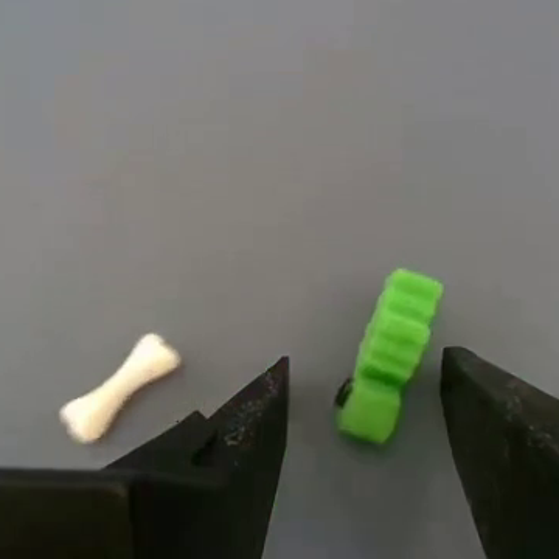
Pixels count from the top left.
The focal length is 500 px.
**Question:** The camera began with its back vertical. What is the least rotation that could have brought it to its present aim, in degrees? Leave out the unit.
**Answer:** 68

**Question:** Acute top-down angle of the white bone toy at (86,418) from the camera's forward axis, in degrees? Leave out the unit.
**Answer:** 44

